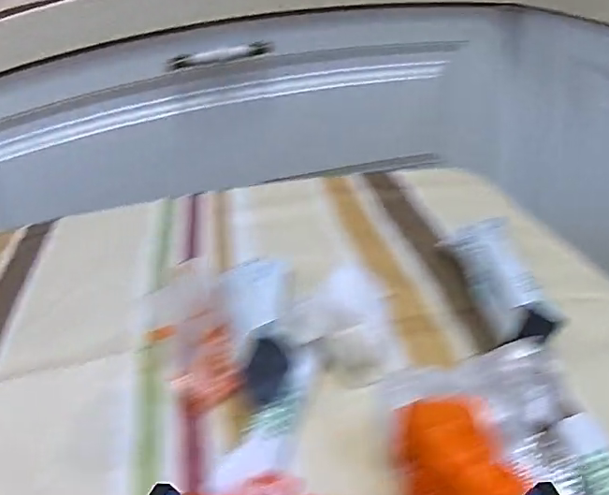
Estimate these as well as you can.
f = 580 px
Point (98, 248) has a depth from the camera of 406 mm.
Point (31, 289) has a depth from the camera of 365 mm.
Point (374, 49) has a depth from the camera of 712 mm.
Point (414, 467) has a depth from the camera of 143 mm.
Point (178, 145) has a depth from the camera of 686 mm.
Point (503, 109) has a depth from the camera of 807 mm.
